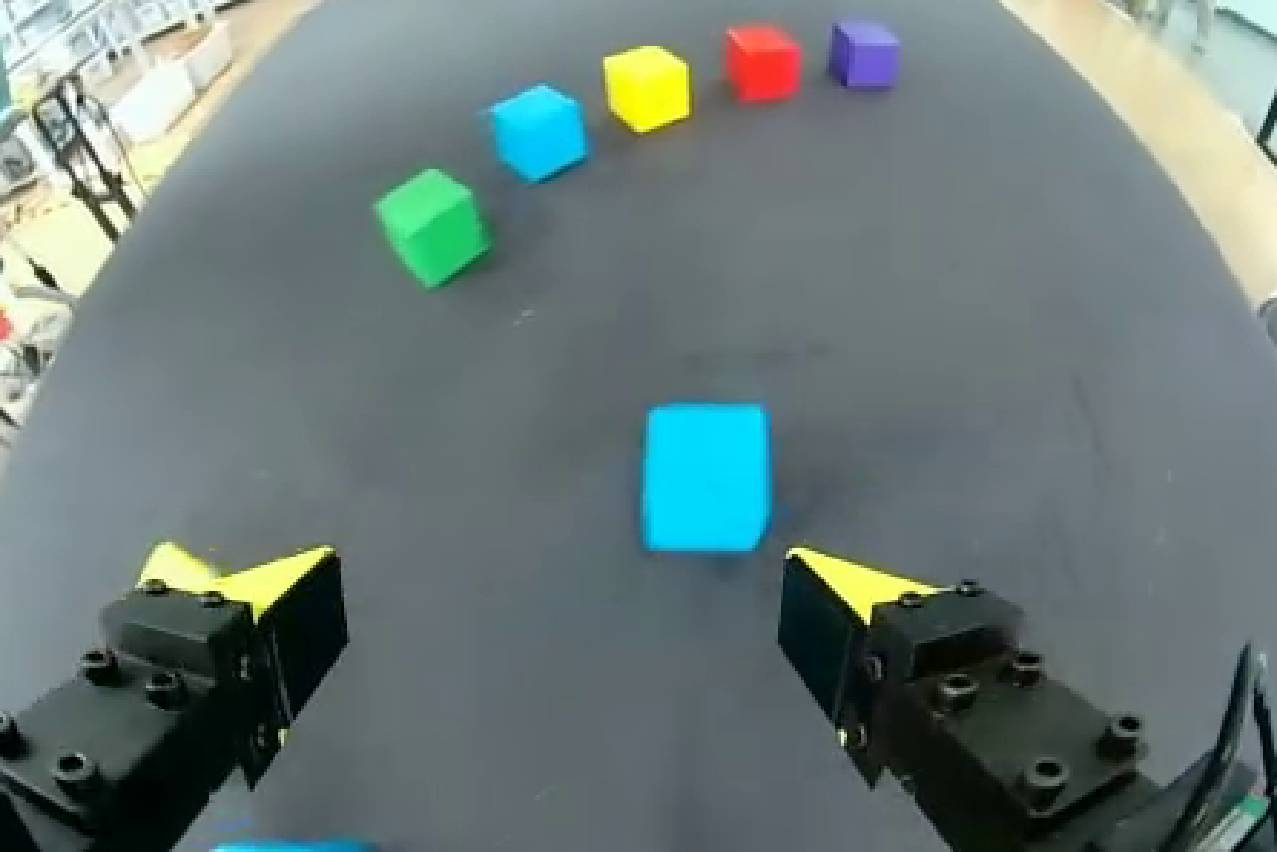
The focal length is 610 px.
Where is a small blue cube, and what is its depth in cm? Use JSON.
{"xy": [538, 124], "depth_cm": 25.3}
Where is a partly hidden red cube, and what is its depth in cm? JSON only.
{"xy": [759, 53], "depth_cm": 27.6}
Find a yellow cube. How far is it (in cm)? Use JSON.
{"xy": [644, 78], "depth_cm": 26.8}
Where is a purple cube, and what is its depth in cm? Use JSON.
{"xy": [868, 53], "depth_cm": 28.0}
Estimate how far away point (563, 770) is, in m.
0.128
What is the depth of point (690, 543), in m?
0.156
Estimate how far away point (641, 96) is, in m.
0.274
